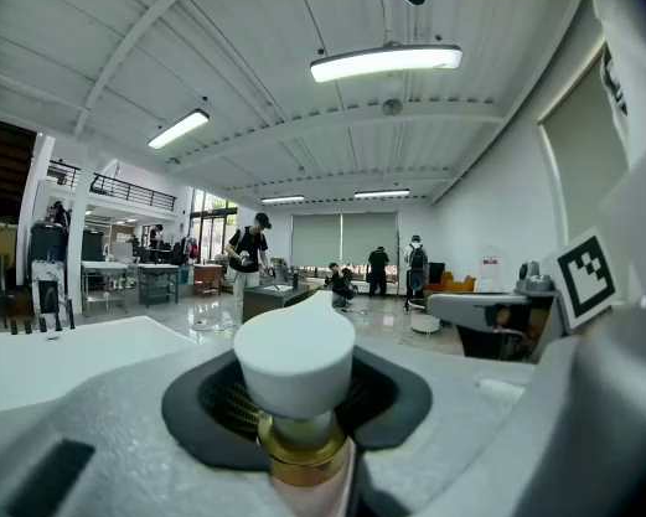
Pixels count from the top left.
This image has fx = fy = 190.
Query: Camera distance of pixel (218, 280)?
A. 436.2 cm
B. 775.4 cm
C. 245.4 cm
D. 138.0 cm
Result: A.
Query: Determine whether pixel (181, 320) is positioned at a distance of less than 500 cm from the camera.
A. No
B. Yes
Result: B.
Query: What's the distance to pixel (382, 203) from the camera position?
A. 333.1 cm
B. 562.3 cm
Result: B.
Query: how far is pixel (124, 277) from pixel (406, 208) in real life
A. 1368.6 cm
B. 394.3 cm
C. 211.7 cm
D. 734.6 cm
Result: D.
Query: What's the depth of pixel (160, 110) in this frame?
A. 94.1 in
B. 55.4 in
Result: B.
